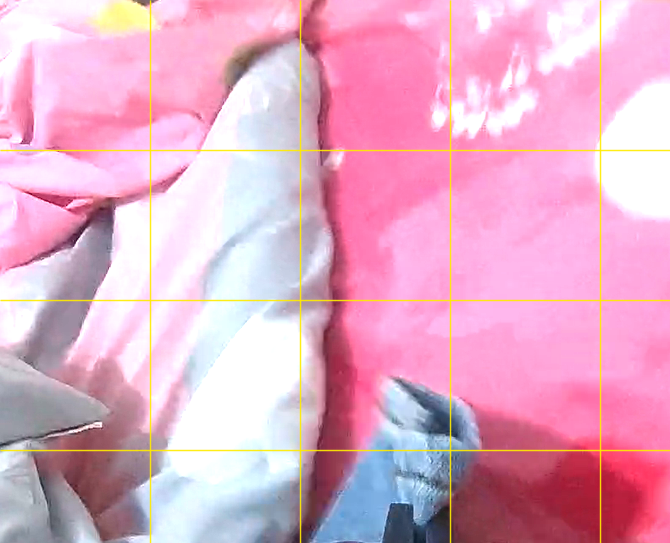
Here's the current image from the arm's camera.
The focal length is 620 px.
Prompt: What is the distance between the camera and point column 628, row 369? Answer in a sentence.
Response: From the lens, point column 628, row 369 is about 22 cm away.

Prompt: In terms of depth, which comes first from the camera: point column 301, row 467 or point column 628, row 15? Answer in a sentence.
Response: From the camera's viewpoint, the closer of point column 301, row 467 and point column 628, row 15 is point column 301, row 467.

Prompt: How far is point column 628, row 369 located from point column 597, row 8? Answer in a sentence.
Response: A string stretched from point column 628, row 369 to point column 597, row 8 would measure 24 cm.

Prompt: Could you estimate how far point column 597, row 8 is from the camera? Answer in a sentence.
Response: The distance from the camera to point column 597, row 8 is 34 cm.

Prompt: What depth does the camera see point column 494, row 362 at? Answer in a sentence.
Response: From where the picture was taken, point column 494, row 362 is about 27 cm away.

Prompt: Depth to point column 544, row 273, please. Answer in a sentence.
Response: Seen from the camera, point column 544, row 273 lies at a depth of 27 cm.

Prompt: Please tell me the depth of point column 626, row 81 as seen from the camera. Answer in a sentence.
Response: Point column 626, row 81 has a depth from the camera of 30 cm.

